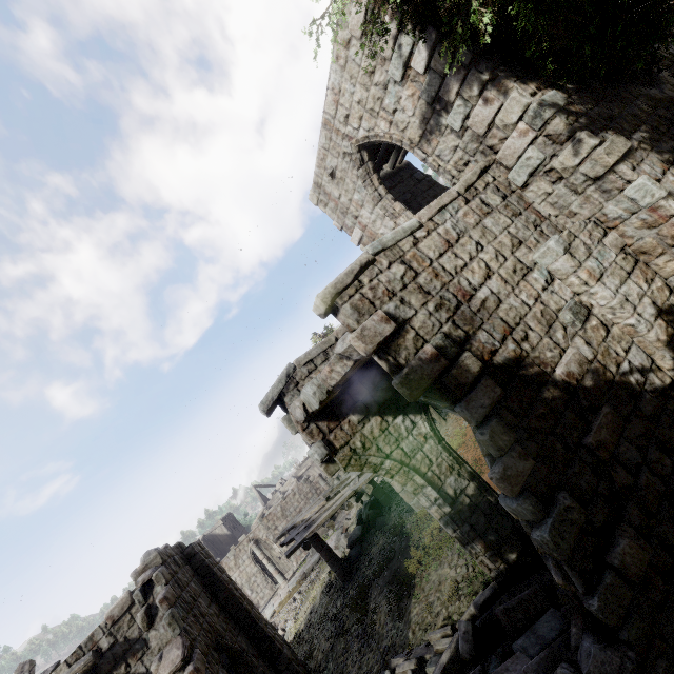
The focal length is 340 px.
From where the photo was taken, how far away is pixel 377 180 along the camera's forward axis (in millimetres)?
9414

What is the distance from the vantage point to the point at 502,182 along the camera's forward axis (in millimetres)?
6766

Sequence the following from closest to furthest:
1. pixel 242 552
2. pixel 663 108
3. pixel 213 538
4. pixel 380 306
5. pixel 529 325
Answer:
pixel 380 306 → pixel 529 325 → pixel 663 108 → pixel 242 552 → pixel 213 538

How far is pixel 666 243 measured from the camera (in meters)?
5.66

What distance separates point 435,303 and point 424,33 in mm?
5198

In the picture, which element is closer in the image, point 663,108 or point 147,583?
point 663,108

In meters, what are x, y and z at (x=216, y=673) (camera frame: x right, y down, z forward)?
(-2.56, 7.15, 7.16)

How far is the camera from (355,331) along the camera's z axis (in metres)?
4.69

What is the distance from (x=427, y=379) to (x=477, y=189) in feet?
14.0

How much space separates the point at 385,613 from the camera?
34.4ft

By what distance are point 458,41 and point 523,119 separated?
1720mm

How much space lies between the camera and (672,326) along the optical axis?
5.54 meters

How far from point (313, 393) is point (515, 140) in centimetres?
599

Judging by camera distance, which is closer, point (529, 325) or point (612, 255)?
point (529, 325)

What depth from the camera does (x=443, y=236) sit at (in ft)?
19.2

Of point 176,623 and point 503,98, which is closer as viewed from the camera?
point 503,98

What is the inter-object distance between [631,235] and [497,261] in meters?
2.43

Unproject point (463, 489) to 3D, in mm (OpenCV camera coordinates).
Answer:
(2767, 3318, 7348)

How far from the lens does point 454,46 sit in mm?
6062

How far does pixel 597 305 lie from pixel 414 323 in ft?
11.1

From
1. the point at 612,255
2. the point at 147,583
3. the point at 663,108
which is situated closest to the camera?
the point at 612,255

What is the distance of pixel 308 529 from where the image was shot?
12.1m

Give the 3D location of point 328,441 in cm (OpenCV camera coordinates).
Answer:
(-19, 224, 721)
